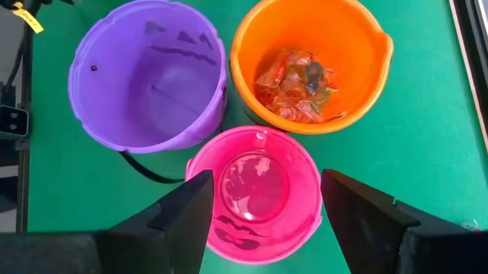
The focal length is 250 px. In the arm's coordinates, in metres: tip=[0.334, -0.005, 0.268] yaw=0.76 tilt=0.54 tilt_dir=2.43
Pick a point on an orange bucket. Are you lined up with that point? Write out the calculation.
Orange bucket: pixel (329, 27)
Spot straight below the gripper: (266, 181)
Gap right in the image ~ 0.079 m
Gap up in the image ~ 0.188 m
Image right, in the arm's axes = (cos(yaw), sin(yaw)) = (cos(0.76), sin(0.76)) = (0.725, 0.689)
Image up, in the arm's axes = (-sin(yaw), cos(yaw)) = (-0.689, 0.725)
Move = gap right * image right + gap up * image up = 0.079 * (0.725, 0.689) + 0.188 * (-0.689, 0.725) = (-0.072, 0.191) m
New position = tip + move = (0.334, -0.005) + (-0.072, 0.191) = (0.262, 0.186) m
Distance to move = sqrt((-0.072)**2 + 0.191**2) = 0.204 m
Lined up (within 0.02 m)? 0.204 >= 0.02, so no
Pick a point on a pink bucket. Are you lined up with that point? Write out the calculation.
Pink bucket: pixel (267, 220)
Spot straight below the gripper: (266, 181)
Gap right in the image ~ 0.001 m
Gap up in the image ~ -0.056 m
Image right, in the arm's axes = (cos(yaw), sin(yaw)) = (cos(0.76), sin(0.76)) = (0.725, 0.689)
Image up, in the arm's axes = (-sin(yaw), cos(yaw)) = (-0.689, 0.725)
Move = gap right * image right + gap up * image up = 0.001 * (0.725, 0.689) + (-0.056) * (-0.689, 0.725) = (0.039, -0.040) m
New position = tip + move = (0.334, -0.005) + (0.039, -0.040) = (0.373, -0.045) m
Distance to move = sqrt(0.039**2 + (-0.040)**2) = 0.056 m
Lined up (within 0.02 m)? 0.056 >= 0.02, so no
